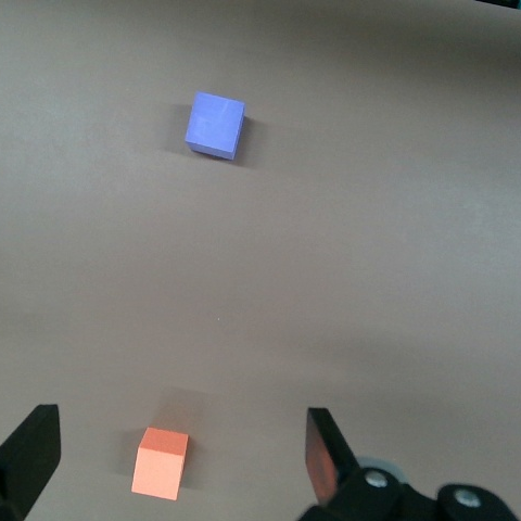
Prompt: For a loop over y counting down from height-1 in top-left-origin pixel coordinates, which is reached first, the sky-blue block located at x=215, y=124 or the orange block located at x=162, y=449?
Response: the orange block

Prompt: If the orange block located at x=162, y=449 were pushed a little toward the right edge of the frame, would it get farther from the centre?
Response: no

